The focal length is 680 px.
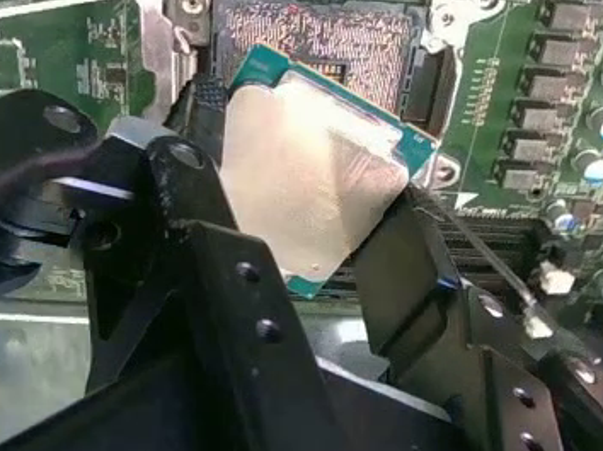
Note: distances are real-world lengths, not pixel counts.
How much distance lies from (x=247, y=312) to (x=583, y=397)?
0.199 ft

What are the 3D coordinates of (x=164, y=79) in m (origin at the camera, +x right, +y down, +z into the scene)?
(-0.039, -0.041, 0.187)

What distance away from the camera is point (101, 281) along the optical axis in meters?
0.10

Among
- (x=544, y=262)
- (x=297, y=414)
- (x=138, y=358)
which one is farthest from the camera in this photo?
(x=544, y=262)

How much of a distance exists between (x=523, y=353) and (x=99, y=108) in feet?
0.46

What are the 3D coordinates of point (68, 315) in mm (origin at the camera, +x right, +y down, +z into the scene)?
(-83, 32, 239)

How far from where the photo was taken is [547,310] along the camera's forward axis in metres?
0.24

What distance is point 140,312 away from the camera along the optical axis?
0.307 feet

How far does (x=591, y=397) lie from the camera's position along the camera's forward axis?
0.357 feet

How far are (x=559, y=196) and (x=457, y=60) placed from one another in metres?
0.07

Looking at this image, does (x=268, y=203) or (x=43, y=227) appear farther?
(x=268, y=203)

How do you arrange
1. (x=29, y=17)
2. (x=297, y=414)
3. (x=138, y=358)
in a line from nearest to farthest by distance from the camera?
(x=297, y=414) < (x=138, y=358) < (x=29, y=17)

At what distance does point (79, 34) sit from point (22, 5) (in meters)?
0.02

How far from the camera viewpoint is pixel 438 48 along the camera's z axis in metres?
0.19

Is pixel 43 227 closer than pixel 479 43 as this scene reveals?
Yes

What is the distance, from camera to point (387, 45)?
0.628 ft

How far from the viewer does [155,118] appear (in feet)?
0.64

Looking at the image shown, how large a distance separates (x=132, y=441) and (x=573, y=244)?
0.19m

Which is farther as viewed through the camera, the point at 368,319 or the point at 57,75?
the point at 57,75

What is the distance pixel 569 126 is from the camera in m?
0.21

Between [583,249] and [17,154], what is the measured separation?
8.06 inches

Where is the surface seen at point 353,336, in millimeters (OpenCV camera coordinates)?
(18, 40, 247)

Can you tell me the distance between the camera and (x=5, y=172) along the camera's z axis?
85mm
